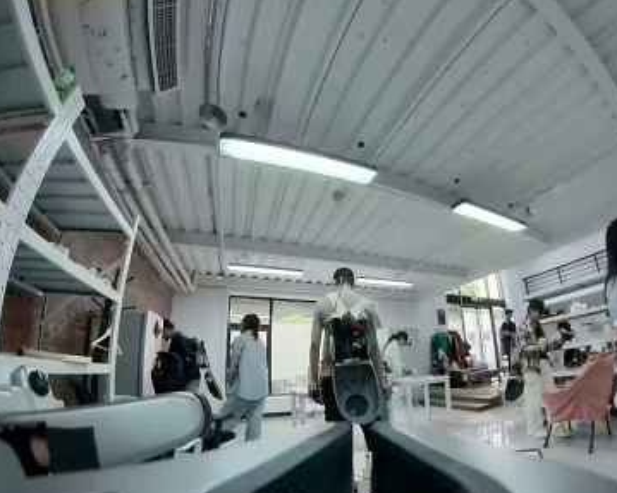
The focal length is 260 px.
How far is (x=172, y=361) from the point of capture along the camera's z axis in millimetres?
1909

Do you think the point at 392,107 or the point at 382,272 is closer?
the point at 392,107

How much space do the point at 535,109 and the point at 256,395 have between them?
3.670 metres

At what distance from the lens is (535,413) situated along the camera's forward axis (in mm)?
1904

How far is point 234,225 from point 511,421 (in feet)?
16.343

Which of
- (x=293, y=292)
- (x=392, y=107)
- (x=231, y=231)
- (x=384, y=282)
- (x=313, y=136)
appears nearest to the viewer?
(x=392, y=107)

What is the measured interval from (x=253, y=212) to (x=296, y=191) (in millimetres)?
730

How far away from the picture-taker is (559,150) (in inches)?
74.71

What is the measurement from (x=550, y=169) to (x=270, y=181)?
3134 millimetres

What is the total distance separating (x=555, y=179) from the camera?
2.259 metres

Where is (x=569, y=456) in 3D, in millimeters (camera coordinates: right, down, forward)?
(2267, 1788, 1091)

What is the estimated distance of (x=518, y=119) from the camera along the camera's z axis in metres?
1.767

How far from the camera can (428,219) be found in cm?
340.4

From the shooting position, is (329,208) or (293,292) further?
(293,292)

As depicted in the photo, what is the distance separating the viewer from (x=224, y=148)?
6.320ft

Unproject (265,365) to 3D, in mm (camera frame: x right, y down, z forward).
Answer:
(-474, 1199, 2511)

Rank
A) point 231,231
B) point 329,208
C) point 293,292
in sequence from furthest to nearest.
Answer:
point 293,292 > point 231,231 > point 329,208

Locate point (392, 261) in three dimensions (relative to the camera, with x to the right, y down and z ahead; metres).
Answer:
(1.551, 0.262, 4.640)

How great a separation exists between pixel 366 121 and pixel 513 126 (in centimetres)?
132.3

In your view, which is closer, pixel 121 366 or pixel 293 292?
pixel 121 366

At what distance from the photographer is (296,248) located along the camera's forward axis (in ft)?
13.889

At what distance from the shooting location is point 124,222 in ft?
5.151

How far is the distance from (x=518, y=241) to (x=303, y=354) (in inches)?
190.02
